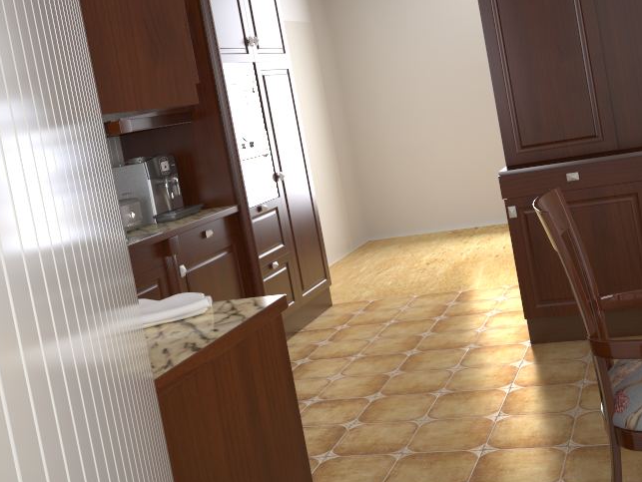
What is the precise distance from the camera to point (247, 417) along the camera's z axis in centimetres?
178

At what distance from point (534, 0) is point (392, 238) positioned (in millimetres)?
4132

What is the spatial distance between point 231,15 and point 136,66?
10.5ft

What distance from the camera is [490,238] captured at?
6846 millimetres

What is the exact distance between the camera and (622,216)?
367cm

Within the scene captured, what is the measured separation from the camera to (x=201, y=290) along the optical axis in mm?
4088

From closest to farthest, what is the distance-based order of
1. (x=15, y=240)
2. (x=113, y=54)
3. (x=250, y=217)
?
(x=15, y=240)
(x=113, y=54)
(x=250, y=217)

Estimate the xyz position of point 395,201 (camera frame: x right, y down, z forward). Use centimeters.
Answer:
(66, -35, 775)

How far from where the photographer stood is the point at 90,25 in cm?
147

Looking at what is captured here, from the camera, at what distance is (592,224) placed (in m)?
3.72

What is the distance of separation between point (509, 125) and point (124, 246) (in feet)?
9.58

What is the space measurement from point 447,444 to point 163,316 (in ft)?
4.96

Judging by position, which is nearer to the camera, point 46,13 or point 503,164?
point 46,13

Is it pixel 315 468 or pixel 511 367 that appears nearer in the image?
pixel 315 468

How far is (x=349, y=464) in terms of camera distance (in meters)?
3.09

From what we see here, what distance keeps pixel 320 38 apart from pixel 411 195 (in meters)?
1.57

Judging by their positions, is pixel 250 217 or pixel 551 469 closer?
pixel 551 469

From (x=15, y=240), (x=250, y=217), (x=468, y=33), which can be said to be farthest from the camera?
(x=468, y=33)

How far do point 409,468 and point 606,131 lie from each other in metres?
1.75

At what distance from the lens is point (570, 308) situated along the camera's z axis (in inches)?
151

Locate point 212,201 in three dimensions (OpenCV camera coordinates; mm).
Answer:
(-547, -205, 4493)

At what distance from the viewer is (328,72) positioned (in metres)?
7.49

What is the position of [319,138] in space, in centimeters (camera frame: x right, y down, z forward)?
(-2, -83, 711)
